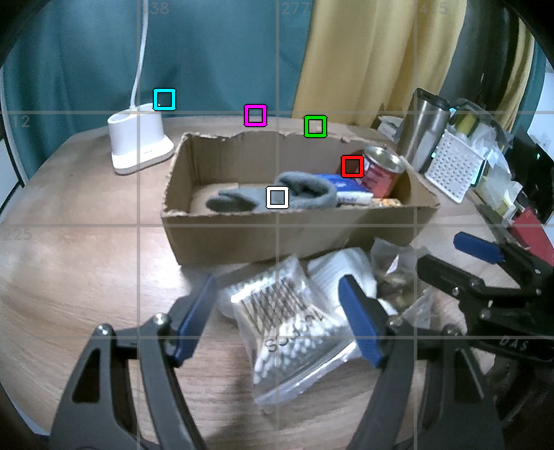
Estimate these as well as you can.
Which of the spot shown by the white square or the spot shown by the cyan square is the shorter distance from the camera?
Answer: the spot shown by the white square
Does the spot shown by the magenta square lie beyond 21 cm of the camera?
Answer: yes
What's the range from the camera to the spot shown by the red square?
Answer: 26.4 cm
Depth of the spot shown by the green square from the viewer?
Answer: 45.1 cm
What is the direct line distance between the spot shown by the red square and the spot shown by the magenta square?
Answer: 30.4 cm
